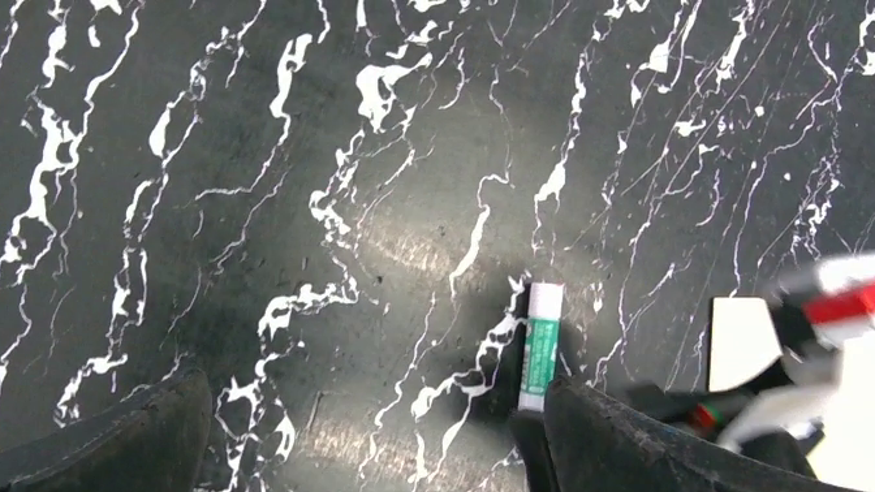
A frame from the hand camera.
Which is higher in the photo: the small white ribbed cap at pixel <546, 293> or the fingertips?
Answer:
the small white ribbed cap at pixel <546, 293>
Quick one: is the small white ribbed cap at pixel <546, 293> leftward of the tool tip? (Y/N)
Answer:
N
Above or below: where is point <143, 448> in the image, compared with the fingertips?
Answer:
below
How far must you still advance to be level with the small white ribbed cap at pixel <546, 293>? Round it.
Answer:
roughly 15 centimetres
